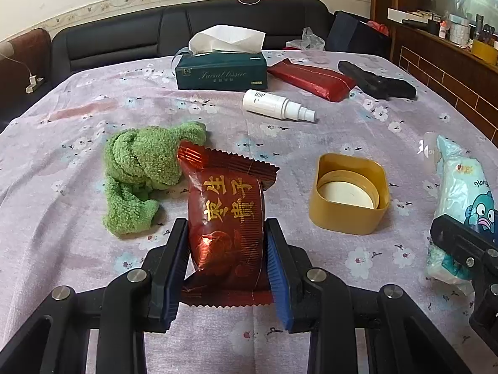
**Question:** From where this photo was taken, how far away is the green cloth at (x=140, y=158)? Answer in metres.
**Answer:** That's 0.201 m.

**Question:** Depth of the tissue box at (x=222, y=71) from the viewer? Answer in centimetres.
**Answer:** The tissue box at (x=222, y=71) sits about 38.7 cm away.

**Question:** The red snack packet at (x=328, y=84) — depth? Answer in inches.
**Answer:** Roughly 15.3 in.

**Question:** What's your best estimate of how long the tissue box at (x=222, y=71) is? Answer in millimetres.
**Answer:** 143 mm, roughly.

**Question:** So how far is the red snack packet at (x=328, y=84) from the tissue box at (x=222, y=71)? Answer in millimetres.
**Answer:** About 172 mm.

